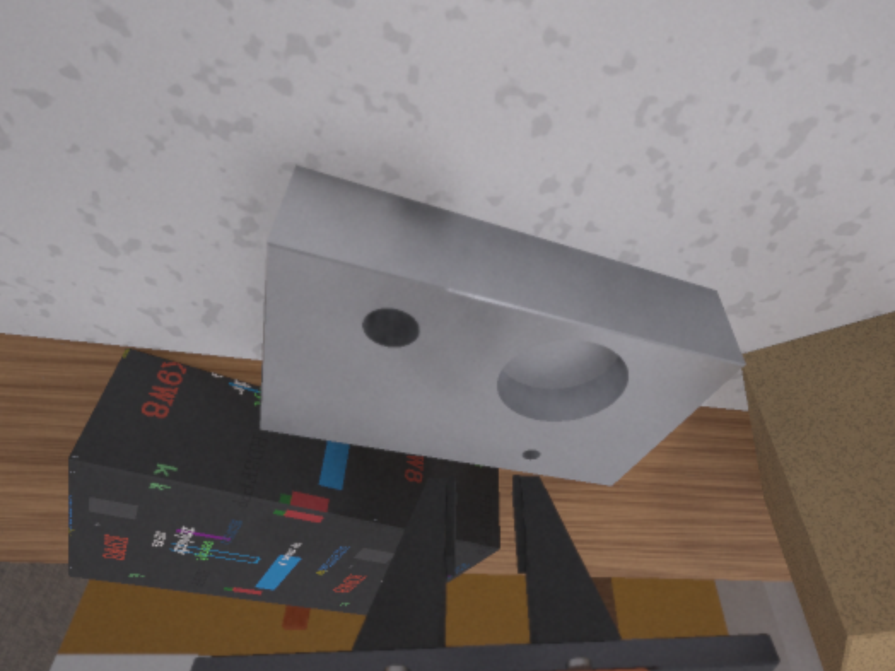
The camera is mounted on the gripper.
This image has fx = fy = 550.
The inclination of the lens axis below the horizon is 43°.
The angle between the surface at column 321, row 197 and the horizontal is 90°.
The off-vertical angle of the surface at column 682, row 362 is 90°.
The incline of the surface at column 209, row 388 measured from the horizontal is 90°.
